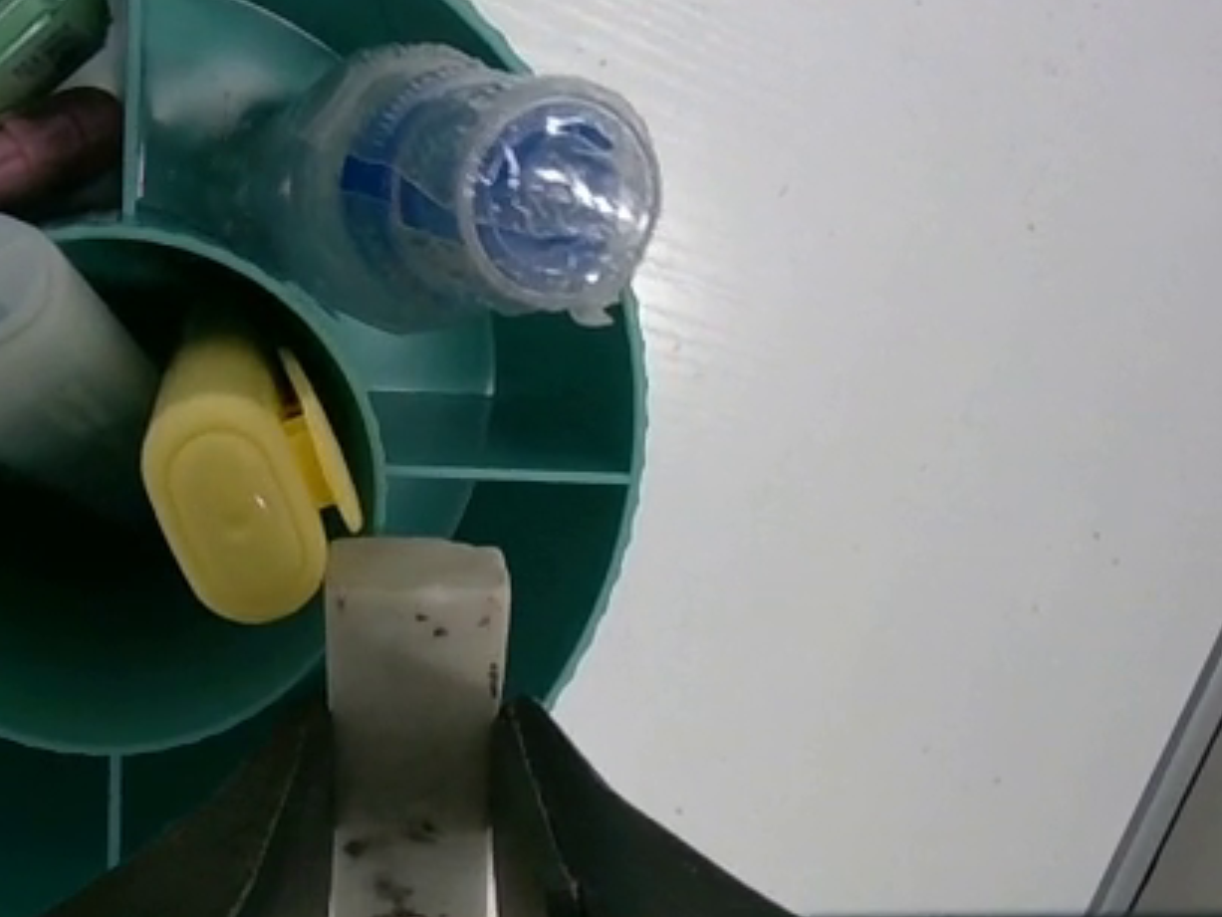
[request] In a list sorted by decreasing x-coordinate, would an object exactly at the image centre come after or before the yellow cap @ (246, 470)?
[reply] before
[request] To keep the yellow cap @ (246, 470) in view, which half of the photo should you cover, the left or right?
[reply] right
